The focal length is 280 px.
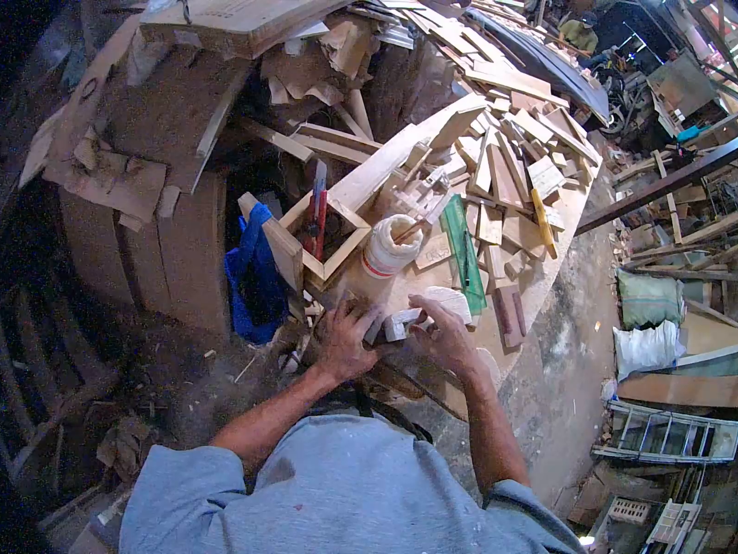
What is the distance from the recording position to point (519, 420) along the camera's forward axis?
1.432 metres

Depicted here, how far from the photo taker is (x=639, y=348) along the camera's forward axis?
1467mm

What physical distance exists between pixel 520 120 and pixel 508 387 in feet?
6.219

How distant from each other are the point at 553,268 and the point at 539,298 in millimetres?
103

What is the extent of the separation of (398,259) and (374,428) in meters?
0.258

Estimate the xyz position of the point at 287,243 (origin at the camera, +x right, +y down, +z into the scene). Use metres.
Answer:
(-0.091, -0.037, 0.307)

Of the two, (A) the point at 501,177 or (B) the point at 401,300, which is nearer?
(B) the point at 401,300

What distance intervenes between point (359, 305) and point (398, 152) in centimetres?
29.5

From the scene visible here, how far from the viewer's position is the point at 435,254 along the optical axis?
0.553 meters

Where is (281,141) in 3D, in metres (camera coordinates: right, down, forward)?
(-0.252, -0.374, 0.700)

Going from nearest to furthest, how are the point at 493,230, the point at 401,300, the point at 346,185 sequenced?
1. the point at 346,185
2. the point at 401,300
3. the point at 493,230

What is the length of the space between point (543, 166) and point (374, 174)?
0.504 metres

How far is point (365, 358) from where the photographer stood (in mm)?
439

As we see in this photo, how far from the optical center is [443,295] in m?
0.512

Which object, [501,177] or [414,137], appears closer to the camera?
[414,137]

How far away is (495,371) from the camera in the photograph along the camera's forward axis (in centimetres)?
50.4

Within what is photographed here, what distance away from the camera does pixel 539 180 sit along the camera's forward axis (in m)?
0.629

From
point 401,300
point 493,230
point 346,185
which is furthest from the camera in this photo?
point 493,230

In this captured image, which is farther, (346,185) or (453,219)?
(453,219)

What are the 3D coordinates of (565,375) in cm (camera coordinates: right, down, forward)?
(137.2, 69.4, 156.3)

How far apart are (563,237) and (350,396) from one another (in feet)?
2.234

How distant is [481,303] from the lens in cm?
53.7

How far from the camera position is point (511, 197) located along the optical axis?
1.872 feet
